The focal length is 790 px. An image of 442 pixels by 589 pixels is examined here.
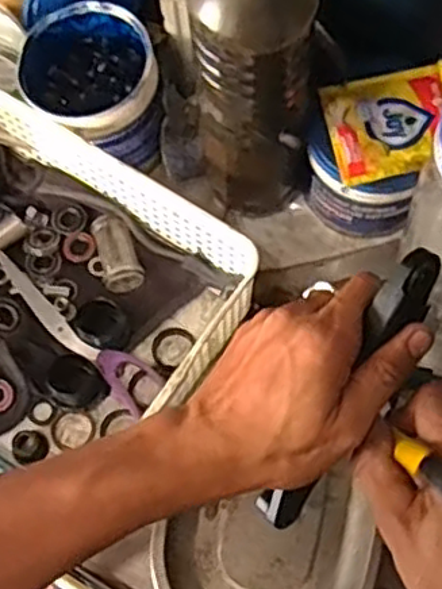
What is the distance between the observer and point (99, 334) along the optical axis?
598 millimetres

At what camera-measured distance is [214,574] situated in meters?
0.55

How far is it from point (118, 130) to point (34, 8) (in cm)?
12.1

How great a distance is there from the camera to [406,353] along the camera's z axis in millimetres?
383

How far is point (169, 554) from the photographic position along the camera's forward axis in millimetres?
527

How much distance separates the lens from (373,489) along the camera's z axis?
1.233 ft

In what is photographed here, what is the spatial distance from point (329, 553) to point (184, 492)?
0.678 feet

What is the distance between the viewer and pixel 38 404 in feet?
1.95

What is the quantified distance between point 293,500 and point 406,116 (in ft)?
0.93

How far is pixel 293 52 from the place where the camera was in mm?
471

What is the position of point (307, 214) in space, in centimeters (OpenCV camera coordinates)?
(7.1, -6.4, 65.0)

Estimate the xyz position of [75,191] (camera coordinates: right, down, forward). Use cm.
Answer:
(-11.5, -8.0, 64.3)

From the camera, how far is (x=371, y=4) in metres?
0.55

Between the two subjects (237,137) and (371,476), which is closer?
(371,476)

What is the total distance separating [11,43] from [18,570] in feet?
1.42

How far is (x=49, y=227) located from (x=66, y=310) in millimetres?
77

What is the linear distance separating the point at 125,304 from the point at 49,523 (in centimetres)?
27.7

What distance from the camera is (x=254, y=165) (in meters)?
0.59

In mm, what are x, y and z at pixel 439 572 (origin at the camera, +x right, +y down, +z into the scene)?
(100, 127, 344)
